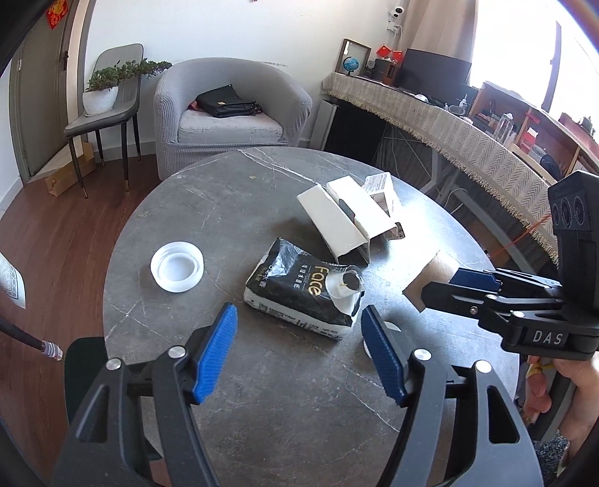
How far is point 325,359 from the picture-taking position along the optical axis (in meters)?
0.14

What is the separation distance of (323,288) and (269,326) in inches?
1.71

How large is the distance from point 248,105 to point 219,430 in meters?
1.25

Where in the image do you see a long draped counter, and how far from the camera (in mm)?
[449, 127], 684 mm

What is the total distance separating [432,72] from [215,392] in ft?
5.67

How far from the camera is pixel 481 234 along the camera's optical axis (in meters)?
0.86

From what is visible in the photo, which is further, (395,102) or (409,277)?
(395,102)

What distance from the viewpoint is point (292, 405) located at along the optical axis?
0.363 ft

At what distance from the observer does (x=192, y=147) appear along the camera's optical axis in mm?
842

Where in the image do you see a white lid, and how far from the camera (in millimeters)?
[177, 267], 153 millimeters

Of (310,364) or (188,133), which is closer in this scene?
(310,364)

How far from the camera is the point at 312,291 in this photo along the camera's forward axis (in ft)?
0.46

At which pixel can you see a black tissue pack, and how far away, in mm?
[300, 296], 139 mm

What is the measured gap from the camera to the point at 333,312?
0.445 feet

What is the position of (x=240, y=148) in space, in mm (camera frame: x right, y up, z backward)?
(-255, 446, -937)

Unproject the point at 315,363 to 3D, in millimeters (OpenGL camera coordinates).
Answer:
(12, -73, -133)

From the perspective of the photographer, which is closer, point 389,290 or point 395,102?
point 389,290

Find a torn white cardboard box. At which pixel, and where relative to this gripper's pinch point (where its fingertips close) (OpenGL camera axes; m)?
[348, 221], offset (0.042, 0.057, -0.055)

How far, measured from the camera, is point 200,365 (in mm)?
69

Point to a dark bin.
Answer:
[81, 371]

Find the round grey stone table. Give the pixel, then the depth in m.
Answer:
(240, 195), 0.241 m

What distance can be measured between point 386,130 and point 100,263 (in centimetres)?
193.5

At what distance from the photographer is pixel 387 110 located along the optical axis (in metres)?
0.97
